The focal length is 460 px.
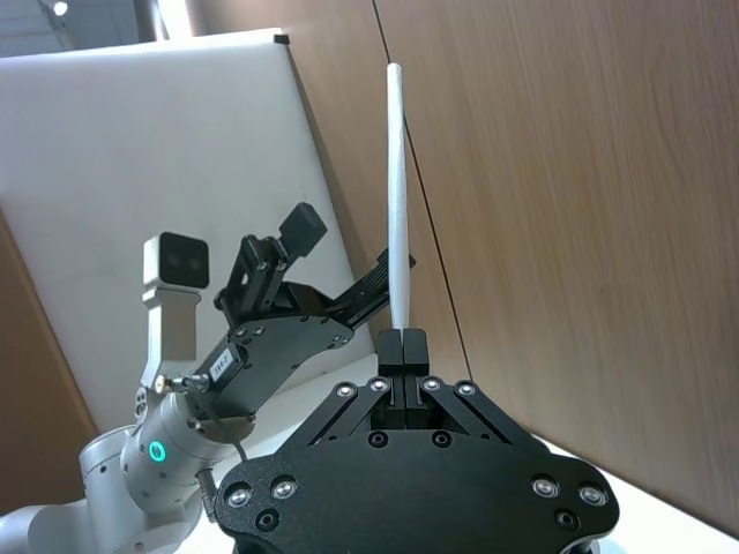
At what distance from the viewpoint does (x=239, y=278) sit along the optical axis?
0.22 m

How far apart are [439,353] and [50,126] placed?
776 mm

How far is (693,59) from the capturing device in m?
0.28

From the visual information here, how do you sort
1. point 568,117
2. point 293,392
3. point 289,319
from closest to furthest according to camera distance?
1. point 289,319
2. point 568,117
3. point 293,392

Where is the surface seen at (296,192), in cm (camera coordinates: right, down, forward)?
(-16.1, -18.1, 96.8)

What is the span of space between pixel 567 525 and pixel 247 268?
6.31 inches

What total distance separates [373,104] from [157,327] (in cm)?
47.7

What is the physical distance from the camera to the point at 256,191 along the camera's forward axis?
935mm

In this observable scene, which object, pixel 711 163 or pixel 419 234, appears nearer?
pixel 711 163

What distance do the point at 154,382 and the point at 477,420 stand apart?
234 millimetres

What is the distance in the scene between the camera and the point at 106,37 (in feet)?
6.61

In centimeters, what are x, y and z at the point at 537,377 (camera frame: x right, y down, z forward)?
(19.0, 11.6, 51.9)

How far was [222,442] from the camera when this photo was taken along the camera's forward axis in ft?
0.90

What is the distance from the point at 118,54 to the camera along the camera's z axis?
81.6 centimetres

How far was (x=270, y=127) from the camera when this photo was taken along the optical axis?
3.065 feet

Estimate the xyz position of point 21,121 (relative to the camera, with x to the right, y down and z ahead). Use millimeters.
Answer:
(-596, -264, 764)

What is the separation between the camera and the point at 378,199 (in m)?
0.76

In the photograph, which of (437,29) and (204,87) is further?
(204,87)

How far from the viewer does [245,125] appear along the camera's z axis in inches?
35.97

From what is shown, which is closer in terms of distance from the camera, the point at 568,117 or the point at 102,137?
the point at 568,117

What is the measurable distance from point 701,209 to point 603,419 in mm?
235

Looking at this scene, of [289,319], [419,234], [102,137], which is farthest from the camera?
[102,137]

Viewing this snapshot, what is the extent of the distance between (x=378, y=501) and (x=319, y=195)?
92.3 centimetres
